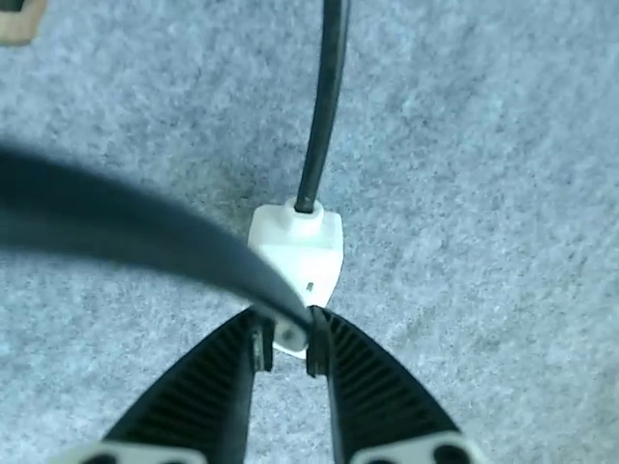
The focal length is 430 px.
How far off is pixel (496, 285) from whoever took this picture? In centimeters, please.

18.1

Which of these is closer to the viewer: pixel (167, 449) or pixel (386, 371)?

pixel (167, 449)

Estimate the distance from the camera to pixel (471, 53). In centimeters, please.

14.5

What's the distance from my viewpoint to pixel (493, 57)? In centimeters, please.

14.6

So how far away from us is pixel (512, 344) in this picture? In centimeters, please.

19.4

What's the distance from my viewpoint to pixel (366, 443)? In centimeters, please.

8.1

